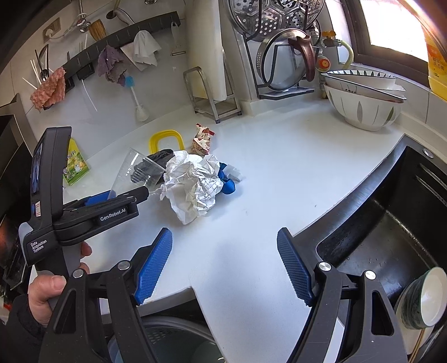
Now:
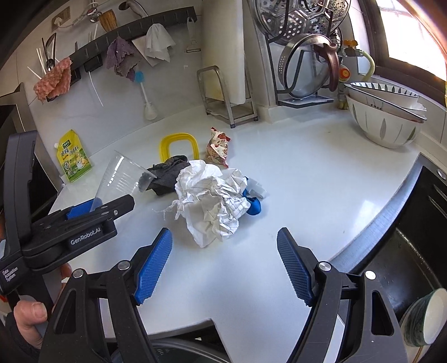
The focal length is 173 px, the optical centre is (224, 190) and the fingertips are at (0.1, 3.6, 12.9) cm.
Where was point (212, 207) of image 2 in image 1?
[191, 188]
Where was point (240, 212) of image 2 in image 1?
[214, 190]
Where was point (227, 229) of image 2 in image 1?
[204, 205]
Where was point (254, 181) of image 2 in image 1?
[232, 167]
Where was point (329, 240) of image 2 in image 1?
[304, 215]
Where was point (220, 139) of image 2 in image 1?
[204, 133]
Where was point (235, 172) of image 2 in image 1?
[211, 158]
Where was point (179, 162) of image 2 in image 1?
[166, 155]
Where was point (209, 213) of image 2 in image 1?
[190, 194]
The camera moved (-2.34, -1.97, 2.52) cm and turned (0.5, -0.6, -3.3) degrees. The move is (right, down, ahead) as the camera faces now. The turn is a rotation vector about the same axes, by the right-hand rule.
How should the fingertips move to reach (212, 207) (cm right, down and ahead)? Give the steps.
In image 1: (191, 188)
Lens distortion: small
Corrected for the turn = (191, 188) rotated by (-0.5, 0.6, 3.3) degrees = (193, 188)
Disparity in x = 193 - 212 = -19 px
Pixels from centre = 193 - 224 = -31 px
Depth = (focal length * move right - pixels from centre * move ahead) / disparity = (173 * (-2.34) - (-31) * 2.52) / (-19) = (-404.82 - (-78.12)) / (-19) = -326.7 / (-19) = 17.2 cm
Right of the camera = (x - centre x) * depth / focal length = (212 - 224) * 17.2 / 173 = -1.2 cm
Down from the camera = (y - centre y) * depth / focal length = (207 - 190) * 17.2 / 173 = 1.7 cm
From the fingertips = (right, down, depth) - fingertips = (-1.2, 1.7, 17.2) - (0.1, 3.6, 12.9) = (-1.3, -1.9, 4.3) cm
Would closing now pinch that exact spot? no
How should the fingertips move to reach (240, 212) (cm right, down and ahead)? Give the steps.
In image 1: (214, 190)
Lens distortion: small
Corrected for the turn = (214, 190) rotated by (-0.5, 0.6, 3.3) degrees = (216, 191)
Disparity in x = 216 - 240 = -24 px
Pixels from centre = 216 - 224 = -8 px
Depth = (focal length * move right - pixels from centre * move ahead) / disparity = (173 * (-2.34) - (-8) * 2.52) / (-24) = (-404.82 - (-20.16)) / (-24) = -384.66 / (-24) = 16.0 cm
Right of the camera = (x - centre x) * depth / focal length = (240 - 224) * 16.0 / 173 = 1.5 cm
Down from the camera = (y - centre y) * depth / focal length = (212 - 190) * 16.0 / 173 = 2.0 cm
From the fingertips = (right, down, depth) - fingertips = (1.5, 2.0, 16.0) - (0.1, 3.6, 12.9) = (1.4, -1.6, 3.1) cm
Would closing now pinch that exact spot? no
